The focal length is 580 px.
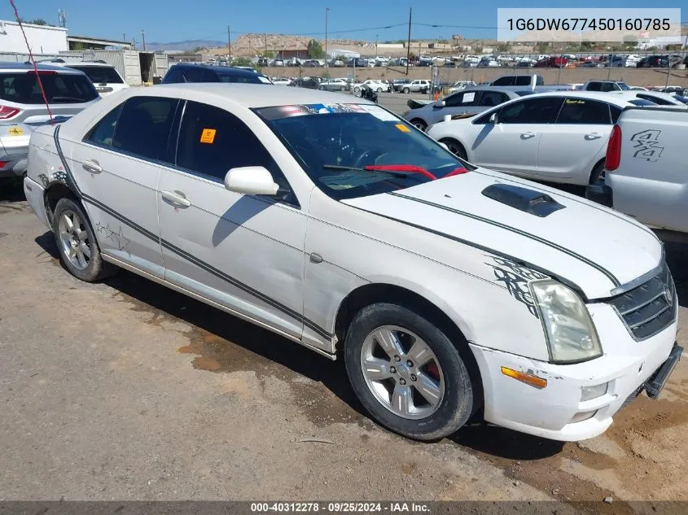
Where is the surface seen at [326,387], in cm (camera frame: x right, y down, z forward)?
(-11, 81, 357)

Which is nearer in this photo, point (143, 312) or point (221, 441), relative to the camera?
point (221, 441)

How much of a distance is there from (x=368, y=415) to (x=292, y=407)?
1.45 feet

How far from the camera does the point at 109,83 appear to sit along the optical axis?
14984 millimetres

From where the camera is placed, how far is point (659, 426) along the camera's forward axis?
3236 millimetres

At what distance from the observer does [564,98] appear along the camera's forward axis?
8.65 m

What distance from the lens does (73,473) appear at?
9.00ft

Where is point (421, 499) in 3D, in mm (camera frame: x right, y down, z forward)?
(357, 1120, 2656)

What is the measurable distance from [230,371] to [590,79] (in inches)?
1769

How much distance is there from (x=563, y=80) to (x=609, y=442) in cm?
4569

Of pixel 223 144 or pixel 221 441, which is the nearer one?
pixel 221 441

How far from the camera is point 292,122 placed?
359 centimetres

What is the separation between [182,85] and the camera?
4.20 meters

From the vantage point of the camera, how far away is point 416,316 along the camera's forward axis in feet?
9.14

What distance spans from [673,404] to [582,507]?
1228mm

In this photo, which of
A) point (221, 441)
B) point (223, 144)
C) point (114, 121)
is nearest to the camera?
point (221, 441)

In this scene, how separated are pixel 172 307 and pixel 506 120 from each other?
6.60m

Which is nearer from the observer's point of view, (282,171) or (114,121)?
(282,171)

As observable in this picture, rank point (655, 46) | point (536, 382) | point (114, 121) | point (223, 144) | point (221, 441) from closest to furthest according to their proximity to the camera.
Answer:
point (536, 382) → point (221, 441) → point (223, 144) → point (114, 121) → point (655, 46)

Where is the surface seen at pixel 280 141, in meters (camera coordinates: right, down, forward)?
(-0.37, -0.69, 3.39)

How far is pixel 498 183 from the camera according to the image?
12.1ft

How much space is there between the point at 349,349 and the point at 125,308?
2291 millimetres

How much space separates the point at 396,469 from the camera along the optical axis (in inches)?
112
